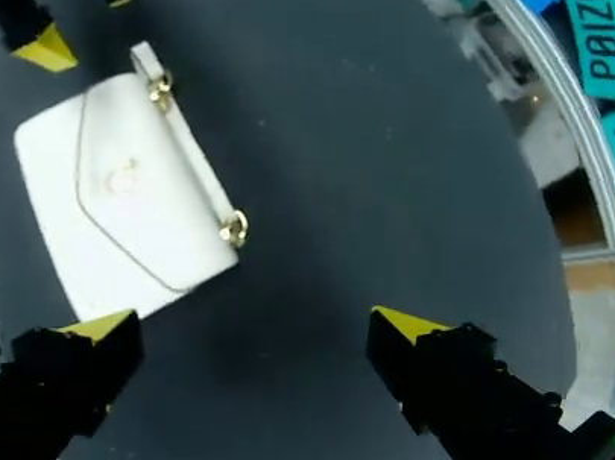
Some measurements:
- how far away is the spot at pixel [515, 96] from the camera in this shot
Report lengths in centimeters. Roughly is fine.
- 87 centimeters
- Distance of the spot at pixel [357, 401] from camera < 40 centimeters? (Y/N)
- Y
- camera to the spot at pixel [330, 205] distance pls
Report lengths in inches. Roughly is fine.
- 12 inches
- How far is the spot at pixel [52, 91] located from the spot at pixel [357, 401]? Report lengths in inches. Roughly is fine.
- 18 inches
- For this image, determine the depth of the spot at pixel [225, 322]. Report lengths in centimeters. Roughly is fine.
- 27 centimeters
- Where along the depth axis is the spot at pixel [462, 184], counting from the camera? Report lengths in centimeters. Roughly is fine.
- 34 centimeters
